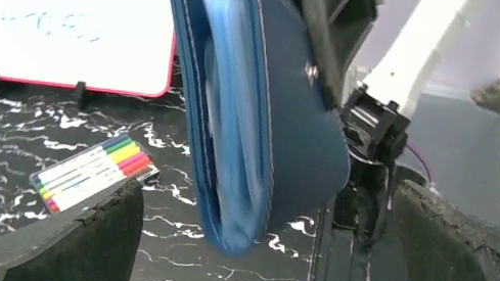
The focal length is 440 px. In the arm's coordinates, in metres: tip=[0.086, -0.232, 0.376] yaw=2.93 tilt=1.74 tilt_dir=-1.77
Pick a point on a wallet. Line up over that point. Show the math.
Wallet: at (268, 148)
Spot straight below the gripper: (267, 187)
Offset right in the picture ≈ -0.003 m
Offset up in the picture ≈ -0.020 m, ignoring height (the point only appears above the landing spot because of the viewpoint)
Picture right, in the arm's axes = (cos(yaw), sin(yaw)) = (cos(2.93), sin(2.93)) = (-0.978, 0.210)
Picture up, in the arm's axes = (-sin(yaw), cos(yaw)) = (-0.210, -0.978)
Move = offset right * picture right + offset up * picture up = -0.003 * (-0.978, 0.210) + (-0.020) * (-0.210, -0.978) = (0.007, 0.019) m
Goal = tip + move = (0.086, -0.232) + (0.007, 0.019) = (0.093, -0.213) m
Length of the move = sqrt(0.007^2 + 0.019^2) = 0.02025 m
Lined up already (within 0.02 m)? 0.02025 >= 0.02, so no
